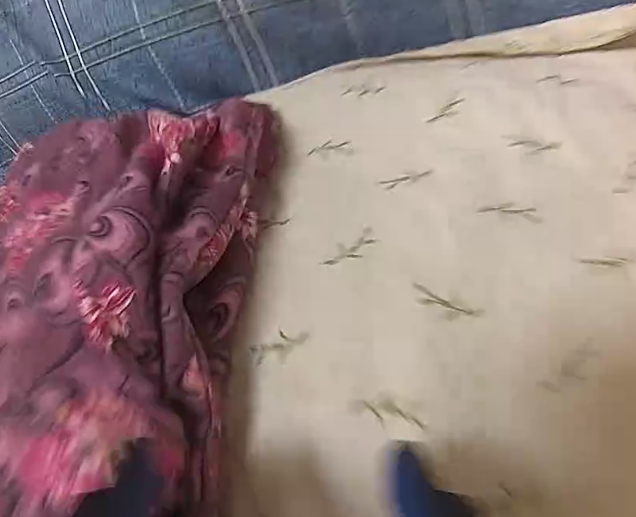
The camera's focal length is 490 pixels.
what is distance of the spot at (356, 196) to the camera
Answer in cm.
23.9 centimetres.
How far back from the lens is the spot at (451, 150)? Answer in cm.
Depth: 24.1 centimetres.
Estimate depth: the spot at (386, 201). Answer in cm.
Its depth is about 23.2 centimetres.
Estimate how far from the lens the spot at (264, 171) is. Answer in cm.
Roughly 26.8 centimetres.
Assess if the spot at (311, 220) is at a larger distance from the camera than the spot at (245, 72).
no
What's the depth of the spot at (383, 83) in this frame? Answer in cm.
Maybe 29.2 centimetres.
